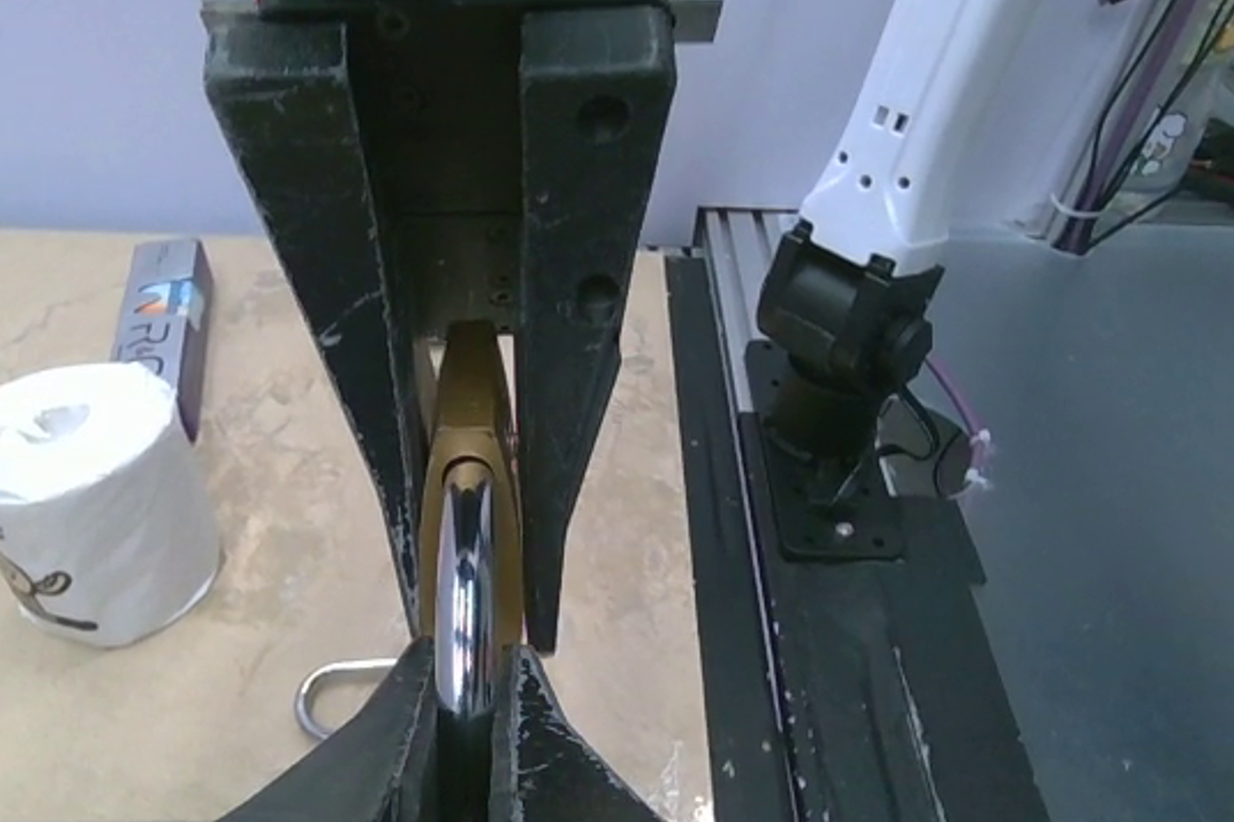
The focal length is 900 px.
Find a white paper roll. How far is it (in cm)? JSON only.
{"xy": [74, 473], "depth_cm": 40.5}
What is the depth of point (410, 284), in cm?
15.8
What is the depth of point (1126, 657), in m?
0.465
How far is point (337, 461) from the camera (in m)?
0.572
